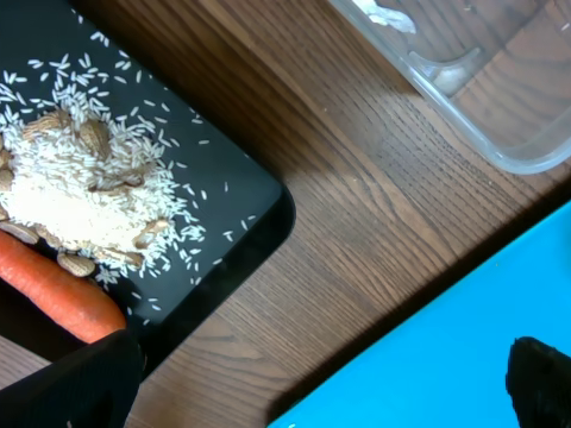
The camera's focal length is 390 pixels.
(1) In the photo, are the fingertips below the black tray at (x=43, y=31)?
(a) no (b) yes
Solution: b
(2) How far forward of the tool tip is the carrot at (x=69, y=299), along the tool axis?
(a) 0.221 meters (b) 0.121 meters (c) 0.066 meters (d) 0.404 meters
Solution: b
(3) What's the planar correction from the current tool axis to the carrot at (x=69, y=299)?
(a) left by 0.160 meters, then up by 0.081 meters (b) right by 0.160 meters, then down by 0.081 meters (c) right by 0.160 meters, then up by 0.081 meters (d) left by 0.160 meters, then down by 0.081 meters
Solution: d
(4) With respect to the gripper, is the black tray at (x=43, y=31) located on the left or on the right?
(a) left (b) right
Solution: a
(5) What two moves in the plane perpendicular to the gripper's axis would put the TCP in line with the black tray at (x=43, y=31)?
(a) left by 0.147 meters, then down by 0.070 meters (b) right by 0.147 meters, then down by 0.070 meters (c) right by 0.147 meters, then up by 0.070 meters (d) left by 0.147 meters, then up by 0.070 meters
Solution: d
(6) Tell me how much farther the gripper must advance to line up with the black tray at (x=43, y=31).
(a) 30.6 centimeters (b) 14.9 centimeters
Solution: b
